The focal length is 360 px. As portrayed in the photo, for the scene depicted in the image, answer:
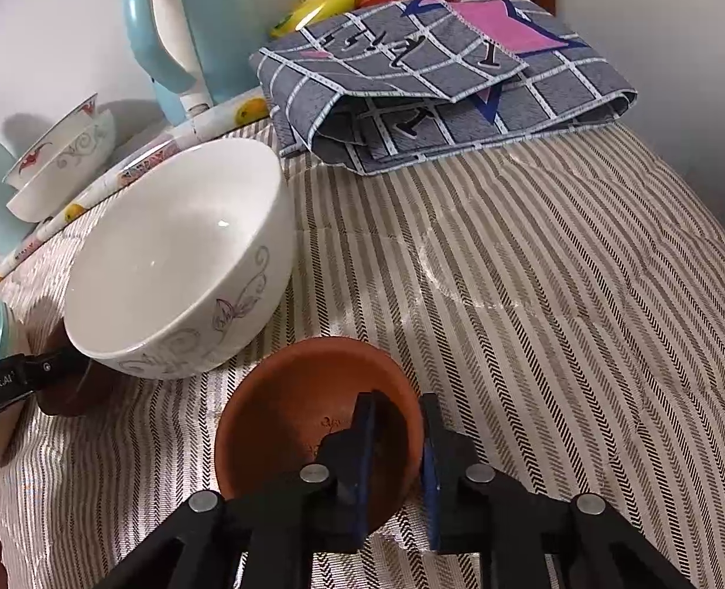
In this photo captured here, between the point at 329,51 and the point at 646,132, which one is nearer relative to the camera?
the point at 329,51

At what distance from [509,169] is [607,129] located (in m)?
0.11

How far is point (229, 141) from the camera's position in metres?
0.16

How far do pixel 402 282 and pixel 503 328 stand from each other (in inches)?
1.95

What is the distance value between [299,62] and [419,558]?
0.28m

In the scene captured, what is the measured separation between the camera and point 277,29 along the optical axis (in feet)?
1.04

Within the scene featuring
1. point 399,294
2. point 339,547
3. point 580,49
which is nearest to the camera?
point 339,547

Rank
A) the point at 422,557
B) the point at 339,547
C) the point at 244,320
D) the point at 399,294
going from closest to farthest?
the point at 339,547 → the point at 422,557 → the point at 244,320 → the point at 399,294

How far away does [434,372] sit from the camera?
13.6cm

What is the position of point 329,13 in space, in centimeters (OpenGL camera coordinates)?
(-4.4, 30.0, -29.9)

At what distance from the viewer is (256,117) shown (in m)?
0.30

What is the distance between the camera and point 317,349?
11.7cm

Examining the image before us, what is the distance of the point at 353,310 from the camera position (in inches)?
6.32

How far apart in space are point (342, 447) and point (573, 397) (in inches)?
3.51

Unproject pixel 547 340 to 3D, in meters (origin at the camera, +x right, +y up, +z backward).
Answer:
(0.075, -0.018, -0.131)

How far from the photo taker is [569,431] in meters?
0.11

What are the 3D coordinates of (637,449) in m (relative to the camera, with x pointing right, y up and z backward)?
(0.101, -0.057, -0.096)

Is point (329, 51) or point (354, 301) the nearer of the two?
point (354, 301)

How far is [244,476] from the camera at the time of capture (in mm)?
102

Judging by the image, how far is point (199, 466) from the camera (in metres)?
0.13

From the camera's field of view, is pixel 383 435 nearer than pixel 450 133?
Yes

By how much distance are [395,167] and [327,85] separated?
0.215ft

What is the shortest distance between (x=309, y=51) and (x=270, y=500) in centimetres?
29.4
